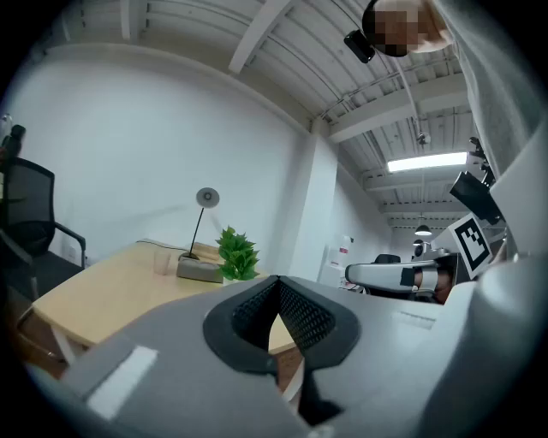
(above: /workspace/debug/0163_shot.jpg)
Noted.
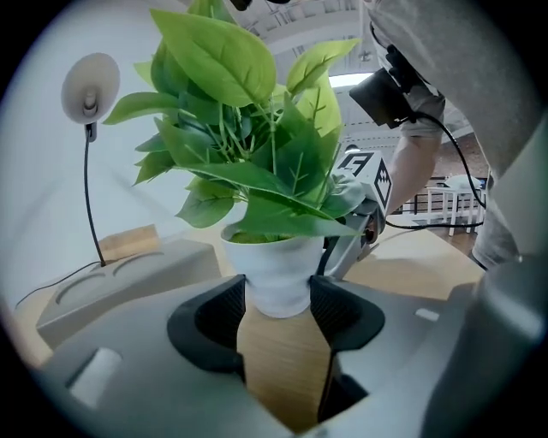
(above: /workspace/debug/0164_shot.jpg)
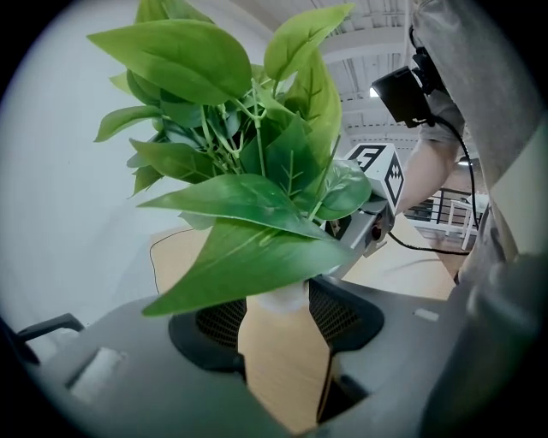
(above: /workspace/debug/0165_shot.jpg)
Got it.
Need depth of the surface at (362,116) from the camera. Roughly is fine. Approximately 292 cm.
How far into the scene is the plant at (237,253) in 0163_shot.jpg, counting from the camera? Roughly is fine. Approximately 49 cm.
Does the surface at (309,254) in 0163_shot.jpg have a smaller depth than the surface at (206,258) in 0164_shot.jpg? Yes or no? No.
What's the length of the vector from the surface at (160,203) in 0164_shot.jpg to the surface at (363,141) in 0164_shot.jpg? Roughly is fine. Approximately 528 cm.
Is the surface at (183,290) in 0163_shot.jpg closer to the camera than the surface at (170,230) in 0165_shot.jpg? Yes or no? Yes.
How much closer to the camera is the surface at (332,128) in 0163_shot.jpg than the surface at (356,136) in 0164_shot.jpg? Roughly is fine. 196 cm.
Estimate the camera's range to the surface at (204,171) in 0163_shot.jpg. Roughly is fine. Approximately 100 cm.
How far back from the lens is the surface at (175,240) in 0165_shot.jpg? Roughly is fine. Approximately 46 cm.
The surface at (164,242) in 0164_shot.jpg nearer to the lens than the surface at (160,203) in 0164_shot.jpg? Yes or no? Yes.
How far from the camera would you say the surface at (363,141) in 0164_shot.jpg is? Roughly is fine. Approximately 353 cm.
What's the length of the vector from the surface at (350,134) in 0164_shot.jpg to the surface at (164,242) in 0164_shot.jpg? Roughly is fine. Approximately 536 cm.
